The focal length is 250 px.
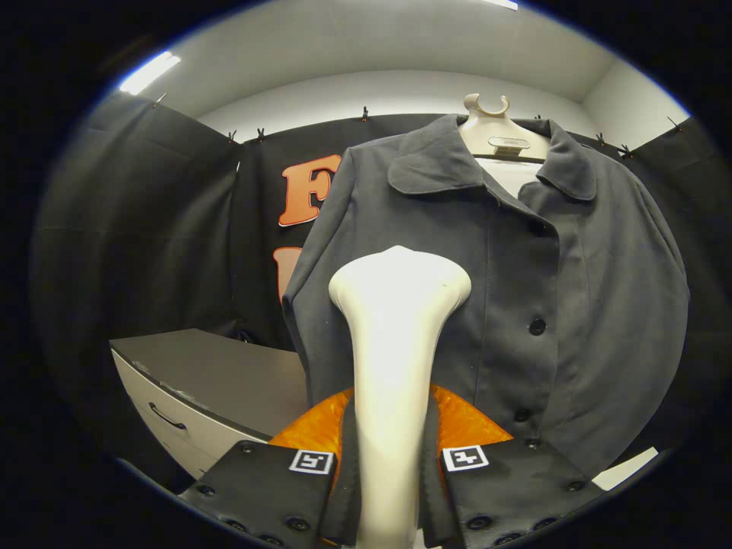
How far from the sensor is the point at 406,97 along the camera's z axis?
0.968m

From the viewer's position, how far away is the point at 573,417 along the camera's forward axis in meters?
0.137

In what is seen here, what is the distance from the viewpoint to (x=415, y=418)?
96 millimetres

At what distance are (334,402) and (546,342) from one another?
0.179 meters

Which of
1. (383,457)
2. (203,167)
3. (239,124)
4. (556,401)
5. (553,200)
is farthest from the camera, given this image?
(239,124)

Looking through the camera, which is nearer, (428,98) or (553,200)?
(553,200)

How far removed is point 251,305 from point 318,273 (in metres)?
1.008

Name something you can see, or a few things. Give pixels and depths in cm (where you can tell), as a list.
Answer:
- white garment steamer (395, 329): 12.8 cm
- dark grey buttoned jacket (566, 304): 16.8 cm
- grey cabinet (200, 380): 32.6 cm
- pale mannequin hanger (495, 126)
- pale strip (623, 467)

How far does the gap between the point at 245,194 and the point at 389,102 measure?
90.3 centimetres

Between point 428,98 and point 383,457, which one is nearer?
point 383,457

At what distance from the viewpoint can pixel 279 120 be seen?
1129mm

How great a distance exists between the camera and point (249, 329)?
1.092m

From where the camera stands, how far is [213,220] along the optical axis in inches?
39.27

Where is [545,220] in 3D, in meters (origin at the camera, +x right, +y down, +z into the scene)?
(0.148, -0.054, 0.165)

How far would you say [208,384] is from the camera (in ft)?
1.050

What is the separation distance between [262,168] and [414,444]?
1349mm

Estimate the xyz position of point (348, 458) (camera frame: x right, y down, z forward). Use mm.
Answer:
(-9, 77, 67)

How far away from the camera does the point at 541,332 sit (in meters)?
0.171
